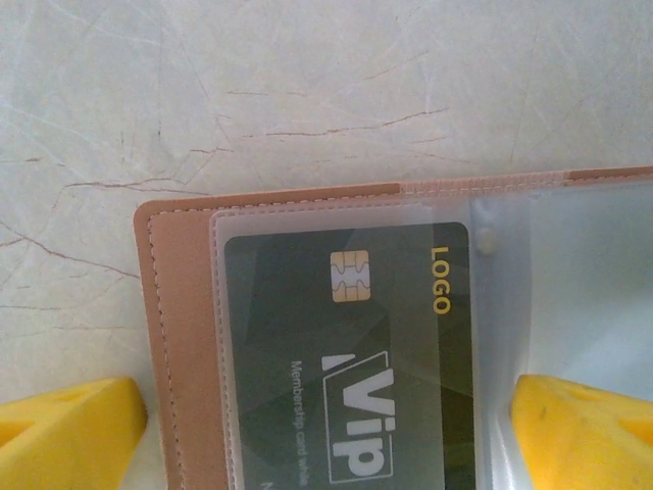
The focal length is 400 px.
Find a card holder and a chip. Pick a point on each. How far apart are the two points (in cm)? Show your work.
Card holder: at (179, 337), depth ~ 9.3 cm
Chip: at (350, 278), depth ~ 9.0 cm
Difference across the image ~ 4.2 cm
Depth difference = 9.3 - 9.0 = 0.3 cm
Total distance = sqrt(difference across the image**2 + depth difference**2) = sqrt(4.2**2 + 0.3**2) = 4.2 cm
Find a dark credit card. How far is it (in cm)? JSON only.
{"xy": [347, 347], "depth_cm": 9.0}
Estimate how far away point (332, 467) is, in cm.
9.1
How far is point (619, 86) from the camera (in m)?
0.103
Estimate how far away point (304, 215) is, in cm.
9.2
